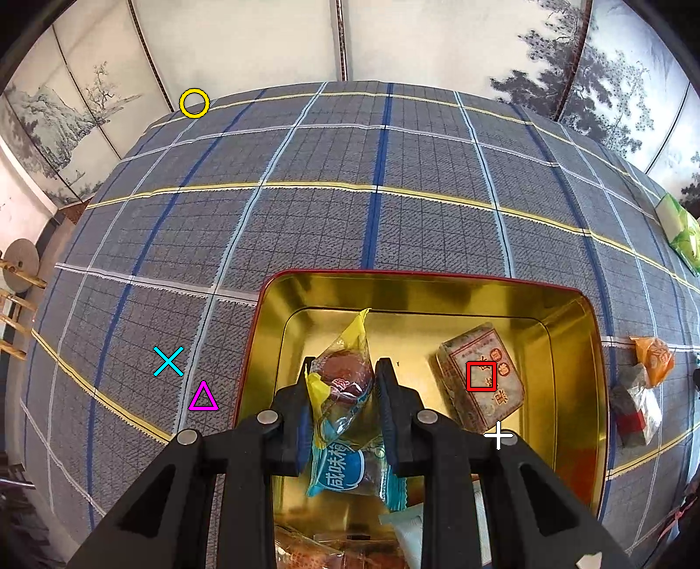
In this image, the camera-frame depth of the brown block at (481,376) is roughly 12 centimeters.
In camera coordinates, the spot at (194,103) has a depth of 49 centimeters.
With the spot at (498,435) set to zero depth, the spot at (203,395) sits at 8 centimeters.
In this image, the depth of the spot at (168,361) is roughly 15 centimeters.
